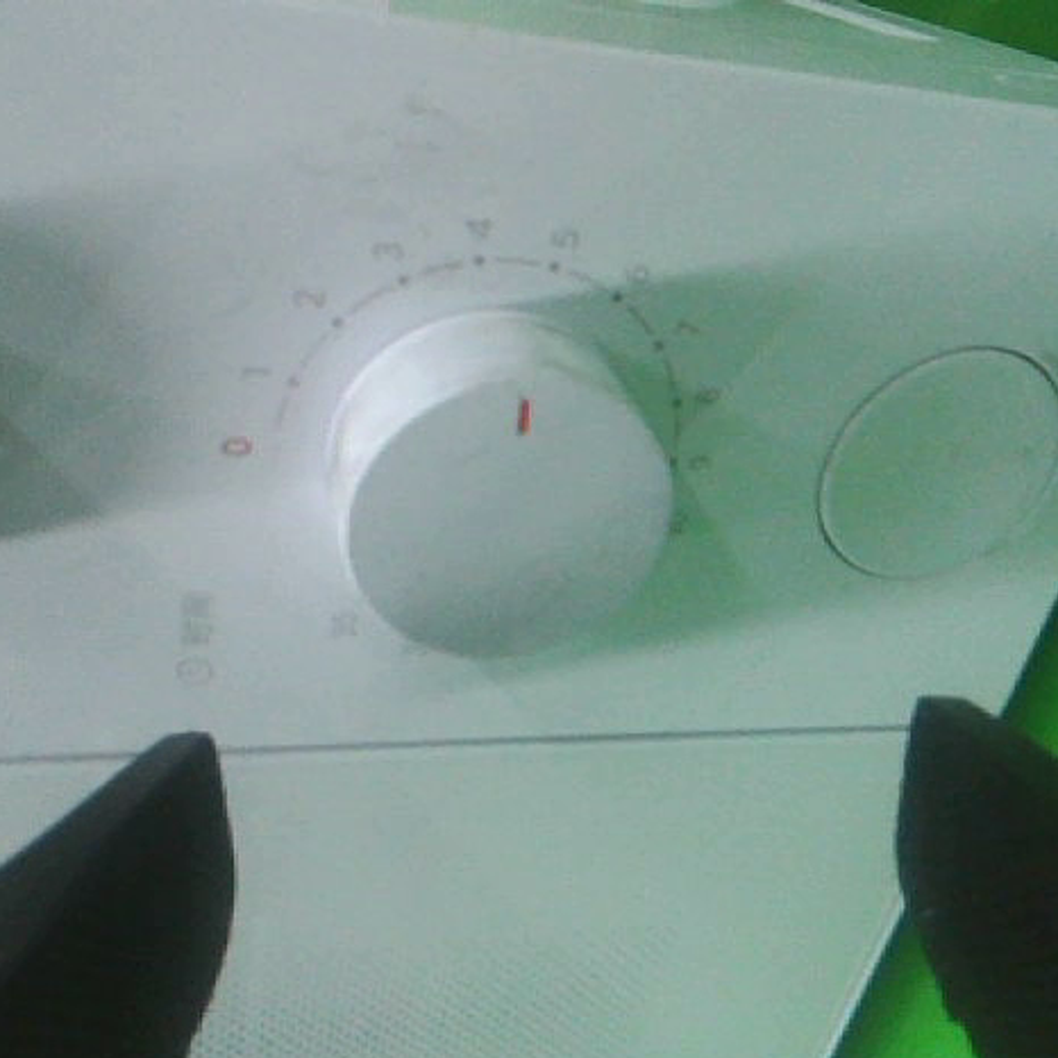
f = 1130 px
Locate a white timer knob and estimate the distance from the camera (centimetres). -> (x=502, y=482), 11.9 cm
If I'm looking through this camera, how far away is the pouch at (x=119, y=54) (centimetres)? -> I'd need a view that shows the pouch, and this one doesn't.
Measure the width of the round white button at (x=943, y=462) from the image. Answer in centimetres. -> 3.4 cm
